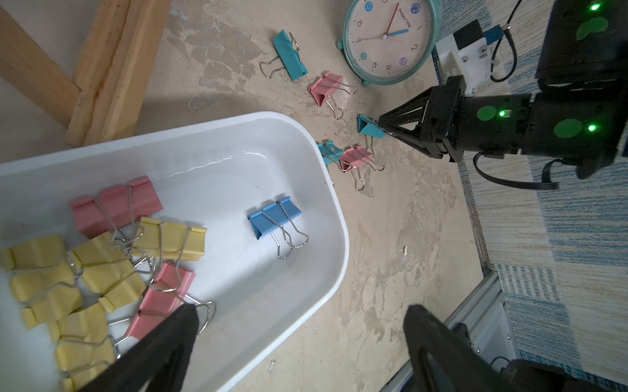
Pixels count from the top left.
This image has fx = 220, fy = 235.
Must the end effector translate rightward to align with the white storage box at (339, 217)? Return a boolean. True
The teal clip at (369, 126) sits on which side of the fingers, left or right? Right.
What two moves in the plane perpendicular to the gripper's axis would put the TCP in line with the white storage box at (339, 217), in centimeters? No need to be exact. Right: 3 centimeters, down: 3 centimeters.
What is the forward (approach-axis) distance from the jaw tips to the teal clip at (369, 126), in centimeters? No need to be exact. Roughly 28 centimeters.
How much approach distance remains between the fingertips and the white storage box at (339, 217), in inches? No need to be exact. Roughly 5 inches.
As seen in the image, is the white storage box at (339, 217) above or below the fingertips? Above.
